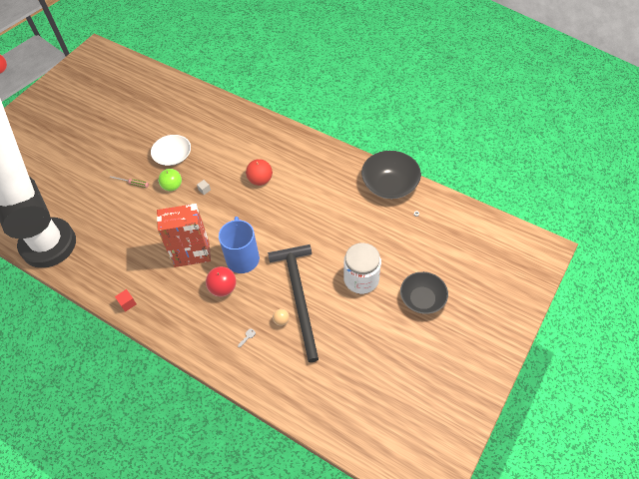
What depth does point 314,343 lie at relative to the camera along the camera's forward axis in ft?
4.65

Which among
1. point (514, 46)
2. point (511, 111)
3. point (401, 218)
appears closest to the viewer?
point (401, 218)

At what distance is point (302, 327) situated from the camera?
1442 millimetres

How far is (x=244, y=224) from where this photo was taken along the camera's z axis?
1507 mm

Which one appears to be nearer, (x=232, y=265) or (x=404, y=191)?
(x=232, y=265)

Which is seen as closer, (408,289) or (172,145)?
(408,289)

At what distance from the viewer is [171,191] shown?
169.0 centimetres

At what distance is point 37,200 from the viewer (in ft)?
4.73

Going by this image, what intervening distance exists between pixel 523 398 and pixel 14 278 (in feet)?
6.42

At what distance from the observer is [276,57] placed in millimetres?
3060

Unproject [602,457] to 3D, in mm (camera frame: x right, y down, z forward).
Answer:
(910, 701, 1969)

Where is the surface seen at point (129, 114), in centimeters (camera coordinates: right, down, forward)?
(-58.1, -38.3, 187.1)

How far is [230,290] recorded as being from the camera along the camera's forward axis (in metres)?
1.48

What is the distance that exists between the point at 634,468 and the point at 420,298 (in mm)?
1058

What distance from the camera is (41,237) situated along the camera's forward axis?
4.994 ft

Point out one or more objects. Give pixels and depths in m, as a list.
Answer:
- mug [238, 239]: 1.567 m
- bowl [390, 174]: 1.705 m

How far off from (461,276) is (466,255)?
0.06 metres

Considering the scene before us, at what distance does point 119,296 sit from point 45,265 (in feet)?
0.79
